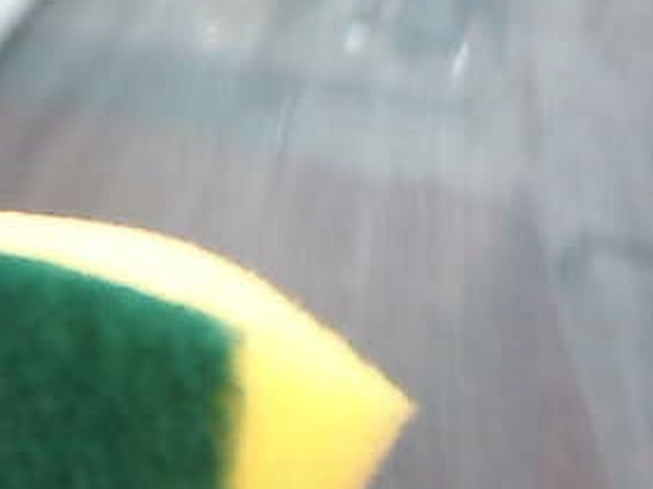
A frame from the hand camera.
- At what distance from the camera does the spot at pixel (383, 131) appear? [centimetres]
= 222.0
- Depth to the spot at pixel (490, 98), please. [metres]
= 2.404
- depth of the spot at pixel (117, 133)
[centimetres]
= 204.2
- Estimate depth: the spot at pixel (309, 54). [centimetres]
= 244.8
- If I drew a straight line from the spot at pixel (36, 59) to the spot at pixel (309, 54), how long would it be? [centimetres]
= 62.4
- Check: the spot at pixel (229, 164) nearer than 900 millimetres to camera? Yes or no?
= no
